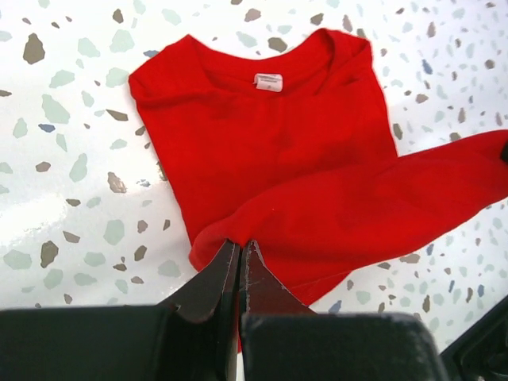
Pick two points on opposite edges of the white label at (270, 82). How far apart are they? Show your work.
Physical size ~ 2.7 cm
Endpoints: (254, 82), (282, 82)
Apparent size = 282 - 254 = 28 px
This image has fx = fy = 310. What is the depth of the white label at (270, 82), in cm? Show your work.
Distance from the camera = focal length * physical size / apparent size = 310 * 2.7 / 28 = 29.9 cm
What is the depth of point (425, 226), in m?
0.19
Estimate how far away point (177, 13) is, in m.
0.29
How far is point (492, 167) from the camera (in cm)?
21.2
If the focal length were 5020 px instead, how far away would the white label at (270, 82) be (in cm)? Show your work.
Distance from the camera = focal length * physical size / apparent size = 5020 * 2.7 / 28 = 484.1 cm
